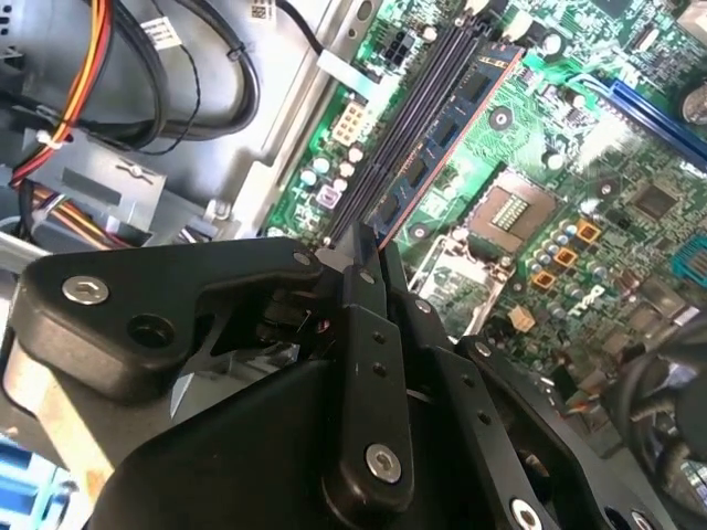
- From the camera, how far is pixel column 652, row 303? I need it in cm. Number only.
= 27.5
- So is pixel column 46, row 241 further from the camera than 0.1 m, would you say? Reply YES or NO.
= YES
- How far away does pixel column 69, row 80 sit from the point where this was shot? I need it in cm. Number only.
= 22.7
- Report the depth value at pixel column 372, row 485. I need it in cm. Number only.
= 5.9
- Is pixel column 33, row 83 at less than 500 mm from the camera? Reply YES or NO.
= YES
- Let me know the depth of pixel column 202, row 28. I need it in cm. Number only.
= 21.7
